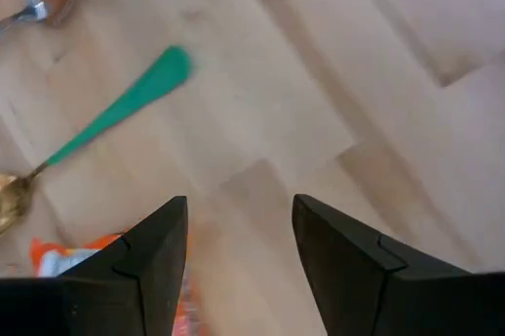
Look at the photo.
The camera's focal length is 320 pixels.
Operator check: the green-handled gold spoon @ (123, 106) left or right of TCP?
left
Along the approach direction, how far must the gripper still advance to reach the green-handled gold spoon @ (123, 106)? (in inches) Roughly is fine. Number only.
4
